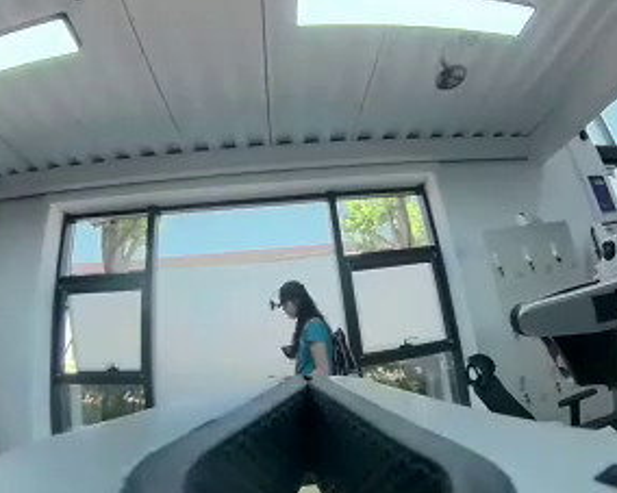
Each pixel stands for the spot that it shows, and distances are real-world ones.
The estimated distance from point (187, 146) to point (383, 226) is 1.94 metres.
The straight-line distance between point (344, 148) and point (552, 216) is 2.27 metres.
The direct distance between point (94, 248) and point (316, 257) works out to 2.15 metres.
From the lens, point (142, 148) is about 2.54 metres away.
